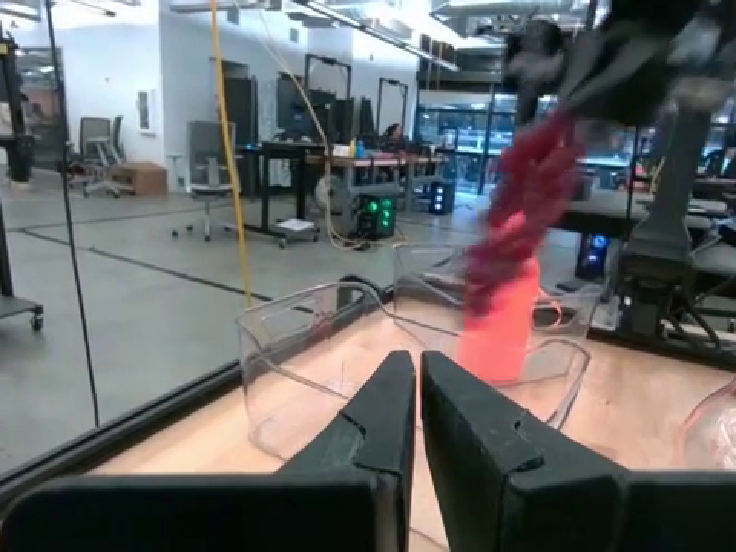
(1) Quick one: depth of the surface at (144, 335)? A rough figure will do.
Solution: 2.6 meters
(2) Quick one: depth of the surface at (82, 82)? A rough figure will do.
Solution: 5.7 meters
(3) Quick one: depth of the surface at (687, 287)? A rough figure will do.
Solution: 0.7 meters
